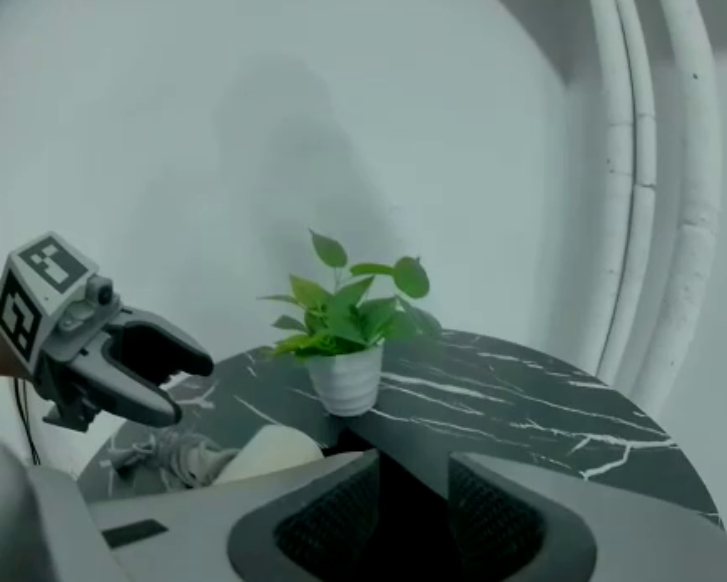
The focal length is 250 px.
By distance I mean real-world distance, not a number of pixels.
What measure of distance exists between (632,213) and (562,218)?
0.384 m

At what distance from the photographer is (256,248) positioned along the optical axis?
0.566 m

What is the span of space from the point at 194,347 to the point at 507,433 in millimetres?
358

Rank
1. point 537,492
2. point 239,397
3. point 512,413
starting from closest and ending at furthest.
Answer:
point 537,492, point 512,413, point 239,397

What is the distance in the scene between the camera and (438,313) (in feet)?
2.266

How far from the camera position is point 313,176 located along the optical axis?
1.855 ft

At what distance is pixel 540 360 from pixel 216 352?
0.716 m

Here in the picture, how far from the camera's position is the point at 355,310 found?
11.72 inches

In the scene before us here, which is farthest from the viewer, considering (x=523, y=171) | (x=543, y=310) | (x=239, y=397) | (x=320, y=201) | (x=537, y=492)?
(x=543, y=310)

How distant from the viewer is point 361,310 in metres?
0.341

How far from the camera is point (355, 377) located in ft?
0.938

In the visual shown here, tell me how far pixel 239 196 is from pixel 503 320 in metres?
0.813

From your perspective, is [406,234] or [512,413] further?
[406,234]

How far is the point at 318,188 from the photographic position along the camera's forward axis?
572 millimetres

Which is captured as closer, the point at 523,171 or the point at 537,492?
the point at 537,492

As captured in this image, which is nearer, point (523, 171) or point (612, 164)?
point (612, 164)

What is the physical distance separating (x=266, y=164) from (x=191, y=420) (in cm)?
50.5

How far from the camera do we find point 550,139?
64.9 centimetres

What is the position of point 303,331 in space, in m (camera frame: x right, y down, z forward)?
(-0.073, 0.048, 0.303)

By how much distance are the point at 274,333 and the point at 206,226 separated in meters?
0.285

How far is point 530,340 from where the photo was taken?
79.1 centimetres

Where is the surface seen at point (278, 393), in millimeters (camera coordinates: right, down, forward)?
(-139, 156, 377)

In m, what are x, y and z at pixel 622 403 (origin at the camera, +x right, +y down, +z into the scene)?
(0.382, 0.157, 0.230)
